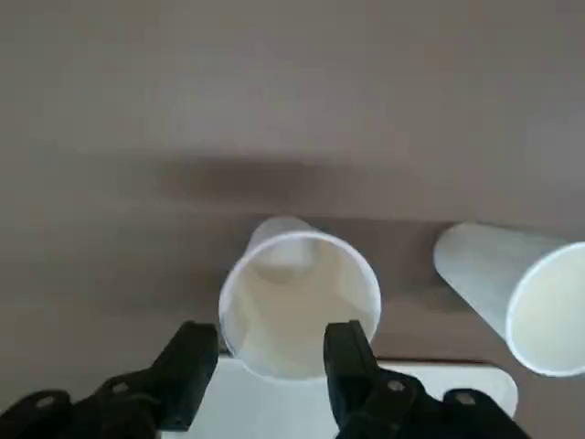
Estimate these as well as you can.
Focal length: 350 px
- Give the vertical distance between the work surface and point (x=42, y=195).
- 0 millimetres
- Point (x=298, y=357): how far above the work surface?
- 90 millimetres
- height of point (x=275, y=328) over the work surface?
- 64 millimetres
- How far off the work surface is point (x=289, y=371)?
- 100 millimetres
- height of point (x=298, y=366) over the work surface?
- 97 millimetres
